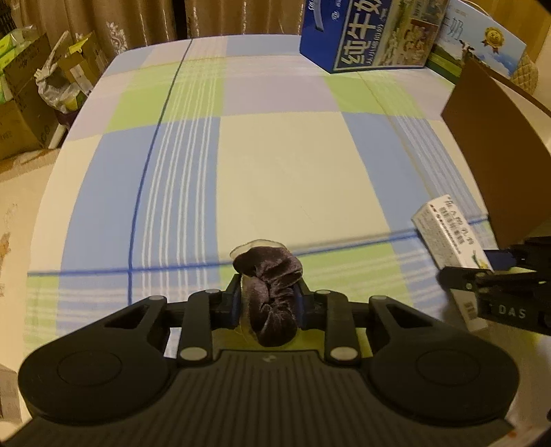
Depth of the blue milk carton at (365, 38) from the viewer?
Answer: 12.0 inches
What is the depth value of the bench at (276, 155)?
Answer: 9.7 inches
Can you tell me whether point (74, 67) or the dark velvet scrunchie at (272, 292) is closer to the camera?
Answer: The dark velvet scrunchie at (272, 292)
